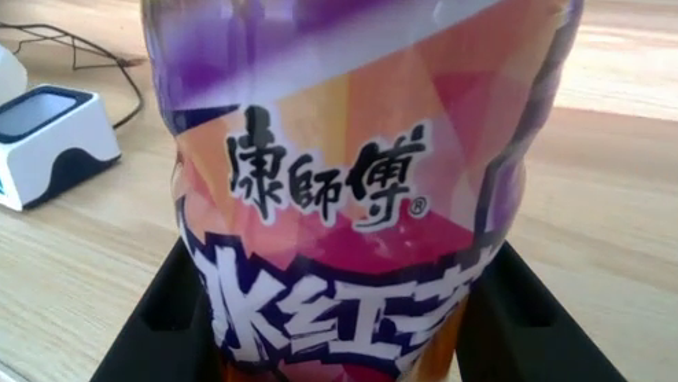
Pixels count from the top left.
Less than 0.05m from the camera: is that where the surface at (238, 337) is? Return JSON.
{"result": false}
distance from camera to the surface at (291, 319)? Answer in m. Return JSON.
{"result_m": 0.072}
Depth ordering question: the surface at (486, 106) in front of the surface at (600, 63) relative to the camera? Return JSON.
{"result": true}
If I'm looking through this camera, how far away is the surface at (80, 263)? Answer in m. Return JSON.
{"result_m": 0.307}
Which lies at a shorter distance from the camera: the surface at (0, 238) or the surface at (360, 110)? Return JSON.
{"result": "surface at (360, 110)"}
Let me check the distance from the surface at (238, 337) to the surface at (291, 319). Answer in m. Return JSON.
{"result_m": 0.012}
